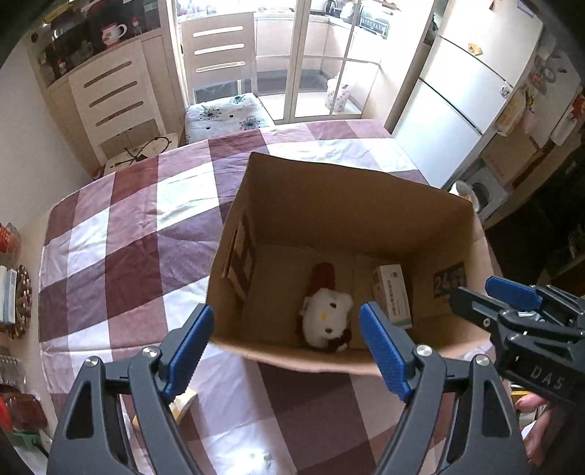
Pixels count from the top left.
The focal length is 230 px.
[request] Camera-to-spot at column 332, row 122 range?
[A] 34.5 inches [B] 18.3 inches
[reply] [B] 18.3 inches
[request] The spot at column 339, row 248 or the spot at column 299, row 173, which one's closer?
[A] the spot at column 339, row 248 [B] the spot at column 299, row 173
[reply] [B] the spot at column 299, row 173
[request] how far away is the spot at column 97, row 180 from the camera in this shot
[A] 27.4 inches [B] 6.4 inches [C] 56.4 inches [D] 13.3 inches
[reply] [D] 13.3 inches
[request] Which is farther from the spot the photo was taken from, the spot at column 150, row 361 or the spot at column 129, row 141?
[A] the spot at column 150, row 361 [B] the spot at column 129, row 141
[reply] [B] the spot at column 129, row 141
